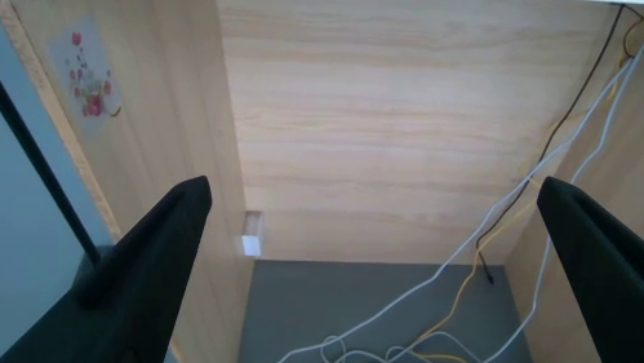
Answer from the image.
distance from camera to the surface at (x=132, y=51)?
It's 0.447 m away.
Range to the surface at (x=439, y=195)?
About 1.029 m.
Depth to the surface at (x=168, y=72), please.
It's about 0.543 m away.
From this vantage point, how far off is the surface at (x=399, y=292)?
It's roughly 1.136 m from the lens.
